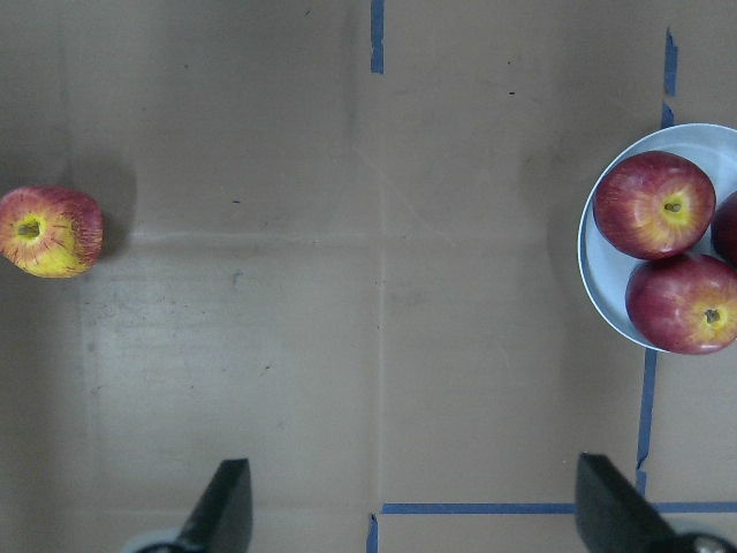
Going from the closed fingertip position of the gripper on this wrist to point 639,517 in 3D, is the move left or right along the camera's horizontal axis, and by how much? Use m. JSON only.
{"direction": "right", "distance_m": 0.045}

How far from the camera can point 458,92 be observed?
1.390ft

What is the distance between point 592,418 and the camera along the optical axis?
461 millimetres

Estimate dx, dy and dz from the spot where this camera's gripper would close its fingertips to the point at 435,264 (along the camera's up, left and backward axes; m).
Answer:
(0.069, -0.042, -0.282)

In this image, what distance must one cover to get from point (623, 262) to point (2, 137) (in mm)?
510

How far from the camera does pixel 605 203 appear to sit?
390 millimetres

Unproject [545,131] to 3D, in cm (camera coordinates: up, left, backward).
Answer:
(11.7, -14.1, -42.8)

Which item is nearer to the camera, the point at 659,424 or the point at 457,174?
the point at 457,174

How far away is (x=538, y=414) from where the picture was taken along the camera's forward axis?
1.510ft

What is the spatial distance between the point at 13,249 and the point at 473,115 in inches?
13.96

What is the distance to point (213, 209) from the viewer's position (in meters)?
0.434

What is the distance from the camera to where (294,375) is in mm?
453

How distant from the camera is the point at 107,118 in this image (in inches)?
16.69

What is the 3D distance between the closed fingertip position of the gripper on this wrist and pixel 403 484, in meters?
0.332

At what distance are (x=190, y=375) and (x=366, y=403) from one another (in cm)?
15.1

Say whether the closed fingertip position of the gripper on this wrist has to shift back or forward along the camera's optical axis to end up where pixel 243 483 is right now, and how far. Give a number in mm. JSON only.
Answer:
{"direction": "back", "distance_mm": 21}

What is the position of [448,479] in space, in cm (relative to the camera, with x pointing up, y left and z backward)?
(-17.6, -6.9, -46.8)

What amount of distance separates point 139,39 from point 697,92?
0.443 metres

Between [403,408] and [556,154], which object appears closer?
[556,154]

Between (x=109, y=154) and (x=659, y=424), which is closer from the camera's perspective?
(x=109, y=154)

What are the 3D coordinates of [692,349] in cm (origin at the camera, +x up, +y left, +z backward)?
(-5.2, -23.6, -39.0)

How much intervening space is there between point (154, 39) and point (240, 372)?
27.5cm

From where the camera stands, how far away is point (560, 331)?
450mm

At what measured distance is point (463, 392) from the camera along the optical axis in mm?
457

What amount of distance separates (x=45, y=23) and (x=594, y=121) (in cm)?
43.9
